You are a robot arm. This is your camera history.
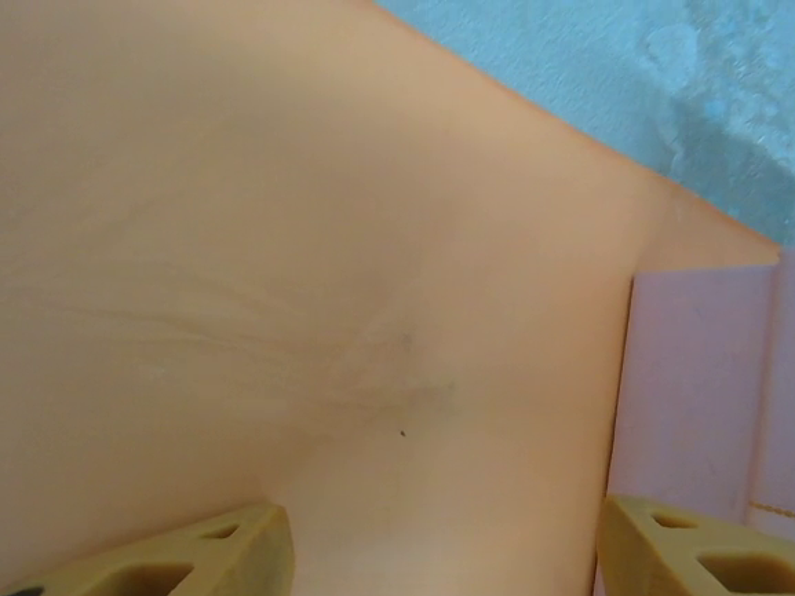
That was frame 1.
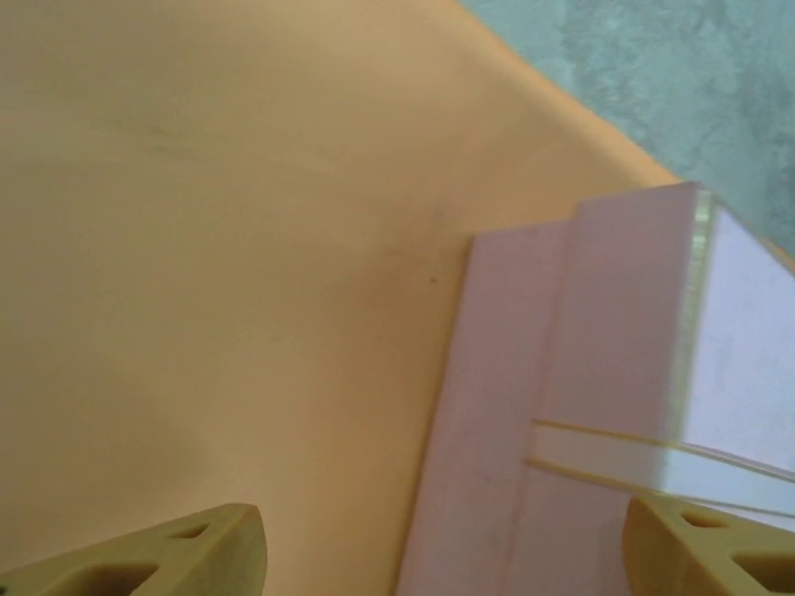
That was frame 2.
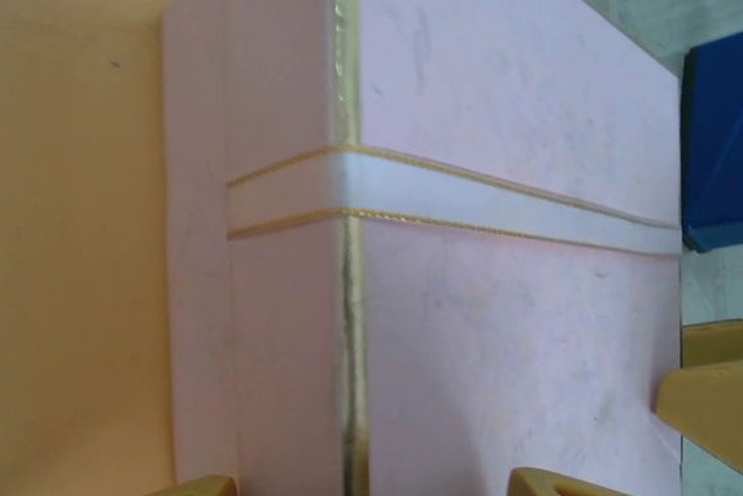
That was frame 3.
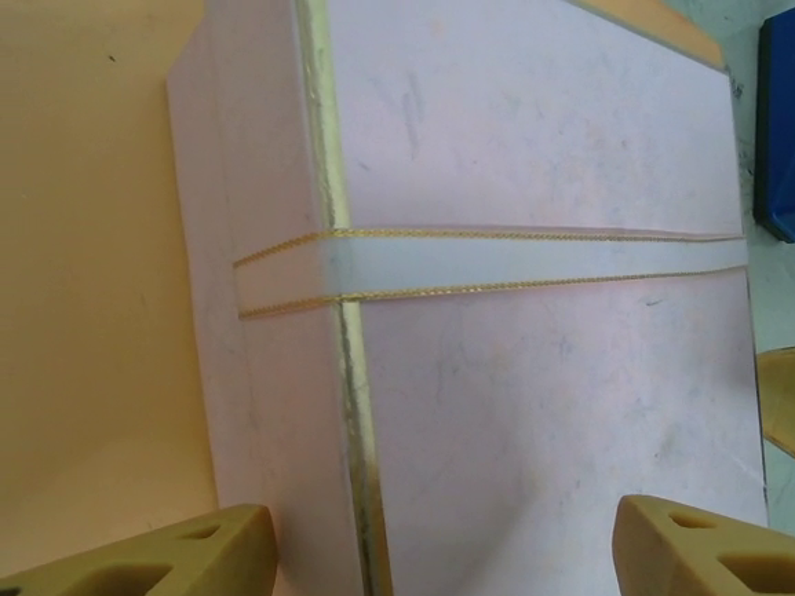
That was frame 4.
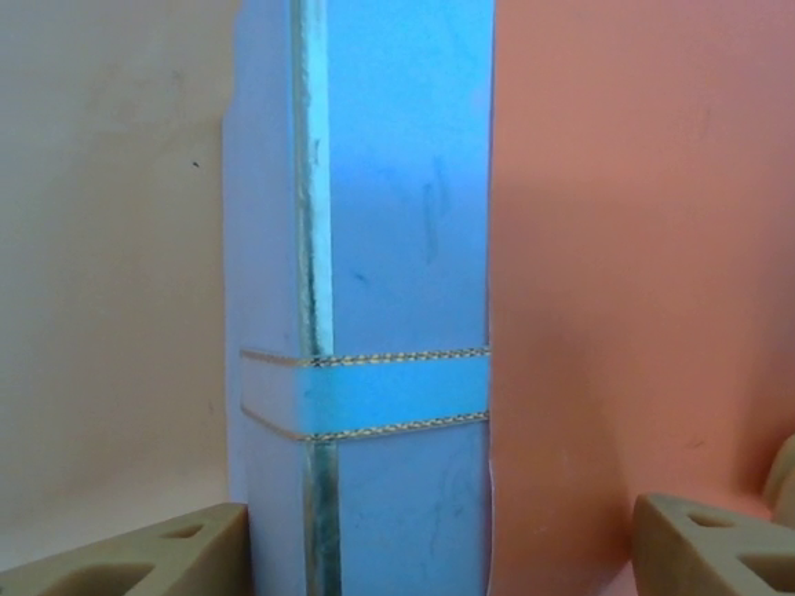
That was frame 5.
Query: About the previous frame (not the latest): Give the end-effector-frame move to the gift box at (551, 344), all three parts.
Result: right 22 mm / up 22 mm / forward 25 mm
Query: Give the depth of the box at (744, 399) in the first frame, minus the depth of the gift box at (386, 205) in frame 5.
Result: 46 mm
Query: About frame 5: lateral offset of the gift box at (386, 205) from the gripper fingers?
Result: left 7 mm
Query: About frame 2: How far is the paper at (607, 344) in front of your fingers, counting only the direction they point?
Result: 29 mm
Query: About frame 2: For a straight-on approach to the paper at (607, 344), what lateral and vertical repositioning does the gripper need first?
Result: right 35 mm / up 20 mm
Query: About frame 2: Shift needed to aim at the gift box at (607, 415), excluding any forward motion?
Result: right 33 mm / up 9 mm
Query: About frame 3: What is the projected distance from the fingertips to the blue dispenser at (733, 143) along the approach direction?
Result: 300 mm
